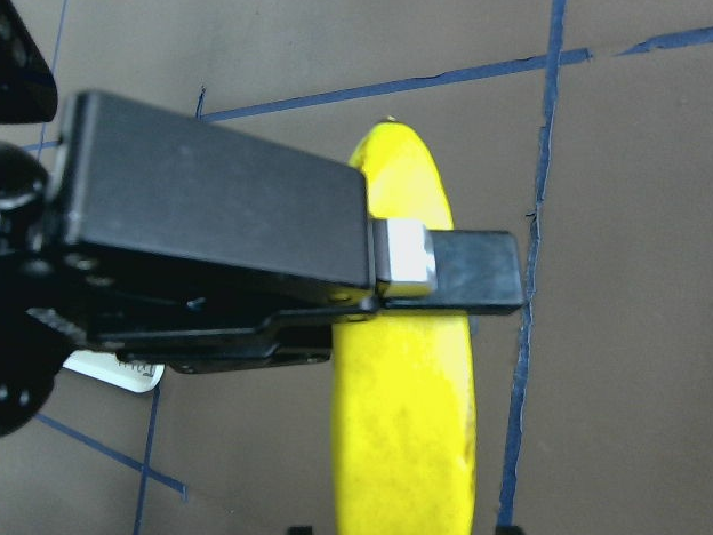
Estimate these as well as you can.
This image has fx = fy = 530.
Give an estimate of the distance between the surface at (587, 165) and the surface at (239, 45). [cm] 40.4cm
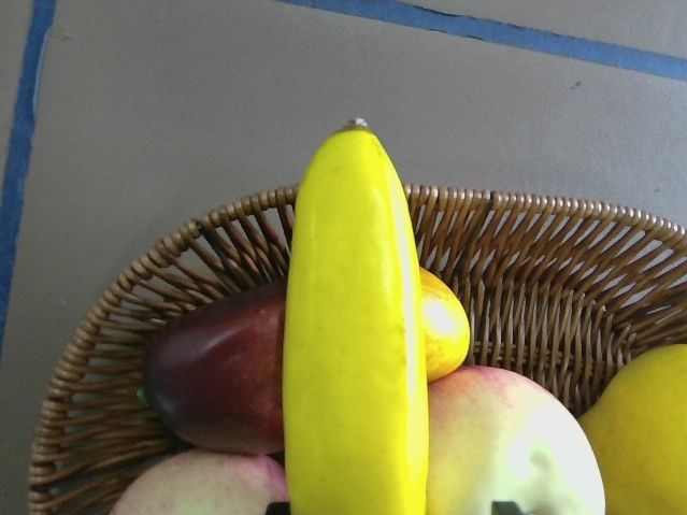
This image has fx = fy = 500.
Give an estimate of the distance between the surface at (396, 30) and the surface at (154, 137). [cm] 12.0cm
